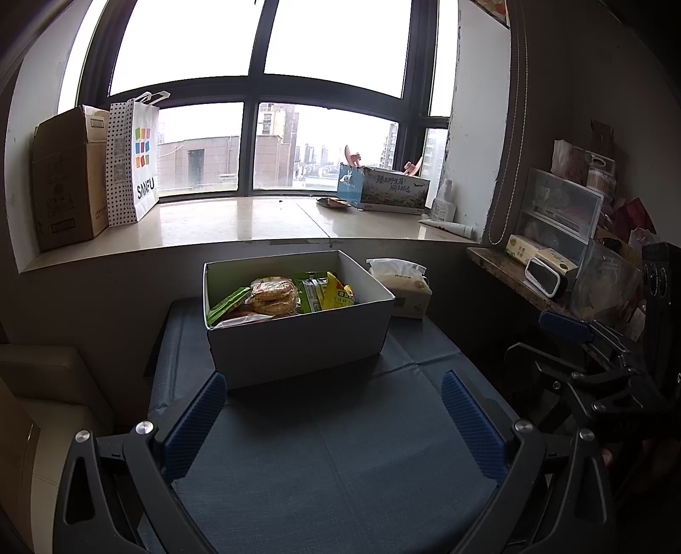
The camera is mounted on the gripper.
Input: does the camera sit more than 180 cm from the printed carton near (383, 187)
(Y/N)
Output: N.
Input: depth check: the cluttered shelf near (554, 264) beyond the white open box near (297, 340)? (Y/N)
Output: Y.
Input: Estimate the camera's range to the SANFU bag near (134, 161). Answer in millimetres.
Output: Maybe 550 mm.
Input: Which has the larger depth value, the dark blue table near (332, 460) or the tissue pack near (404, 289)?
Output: My answer is the tissue pack.
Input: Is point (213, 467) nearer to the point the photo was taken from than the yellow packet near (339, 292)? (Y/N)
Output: Y.
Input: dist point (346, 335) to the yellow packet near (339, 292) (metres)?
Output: It comes to 0.082 m.
